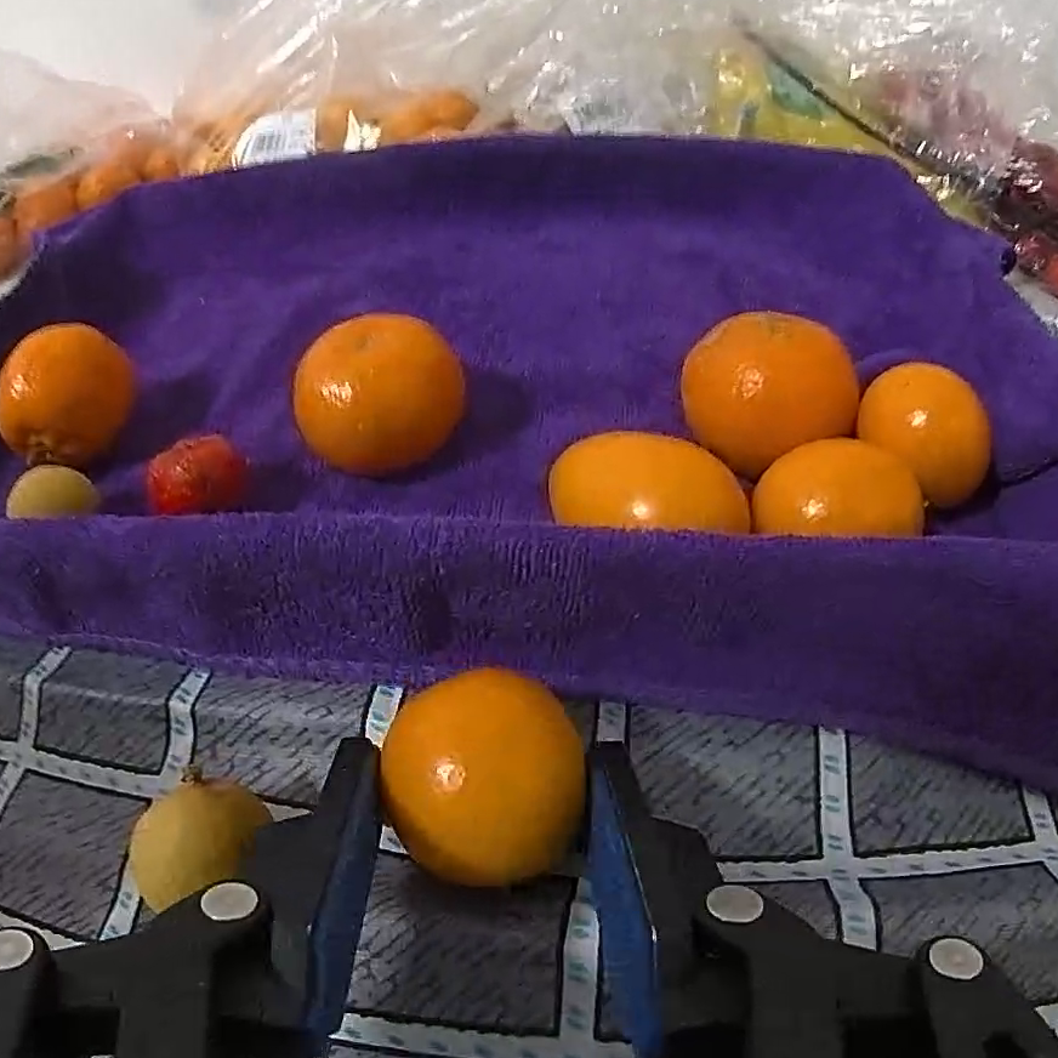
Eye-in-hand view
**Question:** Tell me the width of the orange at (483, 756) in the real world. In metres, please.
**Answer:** I'd say 0.030 m.

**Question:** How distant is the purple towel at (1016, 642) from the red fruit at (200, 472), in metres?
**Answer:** It's about 0.171 m.

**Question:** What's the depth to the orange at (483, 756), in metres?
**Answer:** About 0.105 m.

